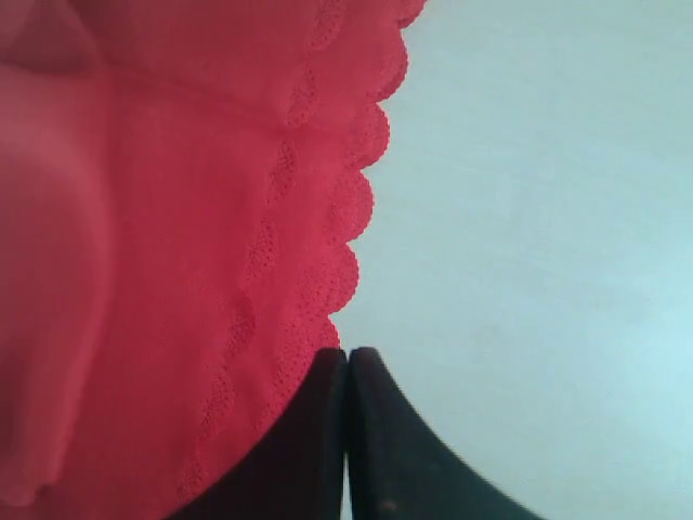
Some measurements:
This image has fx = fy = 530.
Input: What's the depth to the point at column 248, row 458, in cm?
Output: 7.5
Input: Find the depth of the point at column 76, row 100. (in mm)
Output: 242
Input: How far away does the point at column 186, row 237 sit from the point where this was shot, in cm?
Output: 25.2
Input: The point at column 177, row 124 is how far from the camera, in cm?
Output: 24.8
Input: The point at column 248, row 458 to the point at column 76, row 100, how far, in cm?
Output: 21.9
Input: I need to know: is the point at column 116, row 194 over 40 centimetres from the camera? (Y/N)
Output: N
